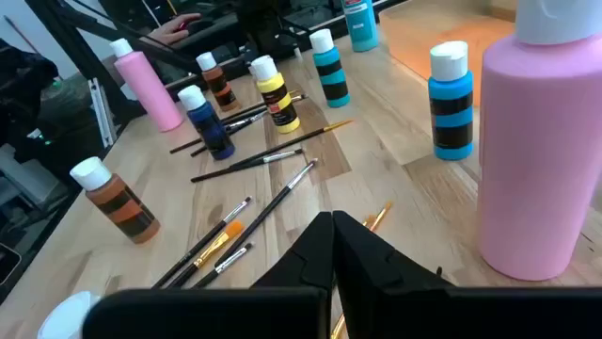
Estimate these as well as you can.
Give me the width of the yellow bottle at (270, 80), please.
3.2 cm.
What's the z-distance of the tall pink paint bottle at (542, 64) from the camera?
11.5 cm.
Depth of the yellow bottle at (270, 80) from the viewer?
36.6 cm.
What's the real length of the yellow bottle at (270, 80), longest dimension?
10.2 cm.
